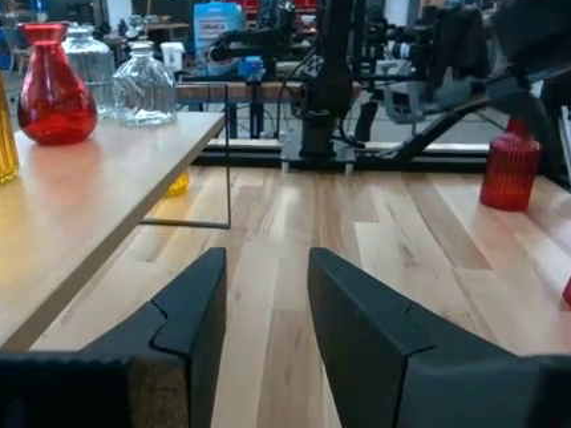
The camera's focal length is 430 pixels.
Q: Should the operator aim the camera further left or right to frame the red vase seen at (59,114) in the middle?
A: left
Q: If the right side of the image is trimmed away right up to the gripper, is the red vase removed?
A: no
